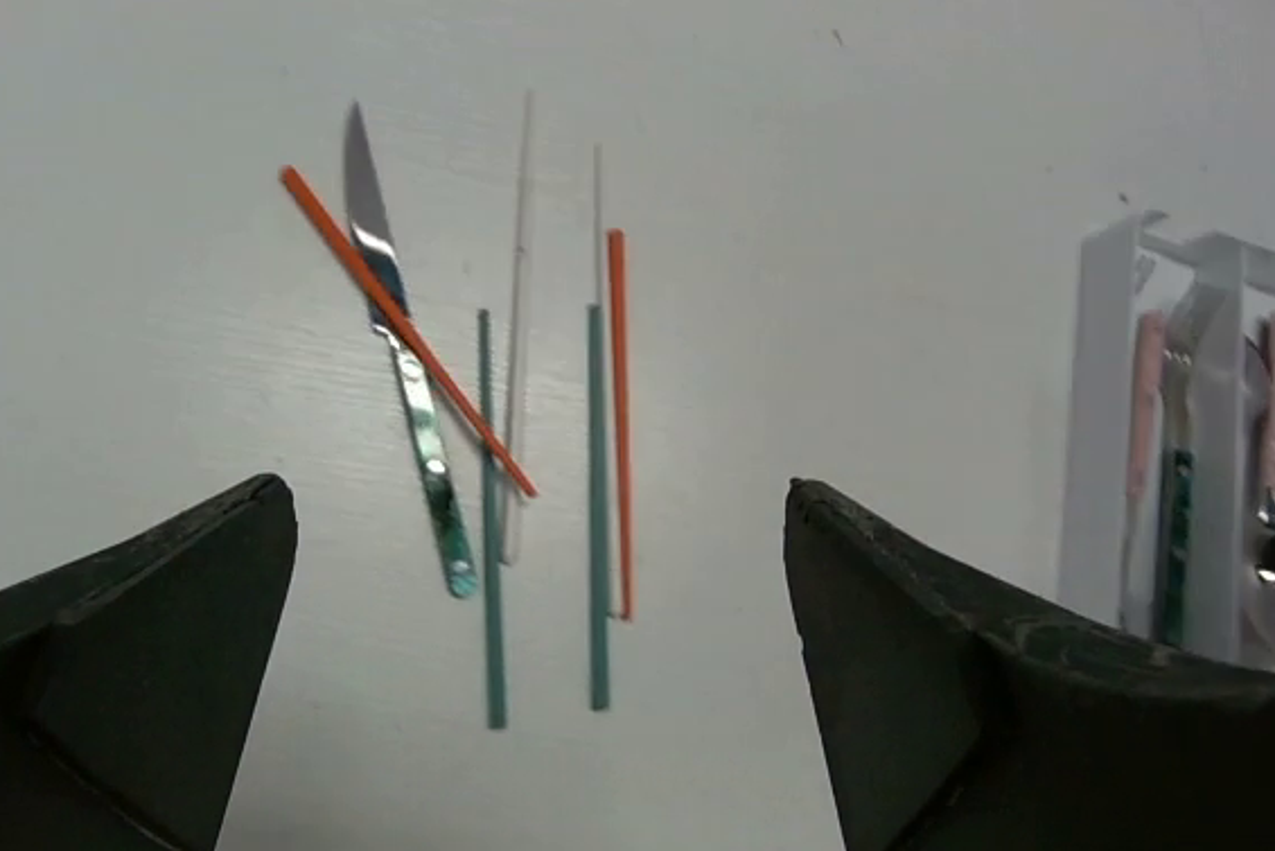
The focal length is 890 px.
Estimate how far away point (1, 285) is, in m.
0.37
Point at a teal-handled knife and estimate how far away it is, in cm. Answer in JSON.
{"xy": [362, 177], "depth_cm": 41.3}
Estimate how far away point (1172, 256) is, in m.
0.51
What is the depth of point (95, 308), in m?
0.38
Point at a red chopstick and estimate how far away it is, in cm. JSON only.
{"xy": [292, 177], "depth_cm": 40.2}
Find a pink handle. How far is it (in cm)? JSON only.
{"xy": [1154, 323], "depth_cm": 50.6}
